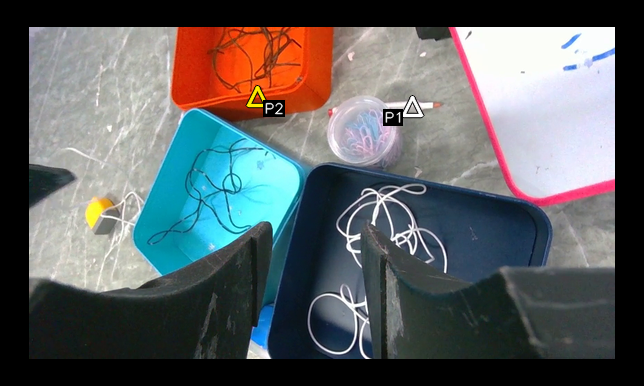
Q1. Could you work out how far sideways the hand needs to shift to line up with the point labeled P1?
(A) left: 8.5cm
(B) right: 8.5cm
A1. B

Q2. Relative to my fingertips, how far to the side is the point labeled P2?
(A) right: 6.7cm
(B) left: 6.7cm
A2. B

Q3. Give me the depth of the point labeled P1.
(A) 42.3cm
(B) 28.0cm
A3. B

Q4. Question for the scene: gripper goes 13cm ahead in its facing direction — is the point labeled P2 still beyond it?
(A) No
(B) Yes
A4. B

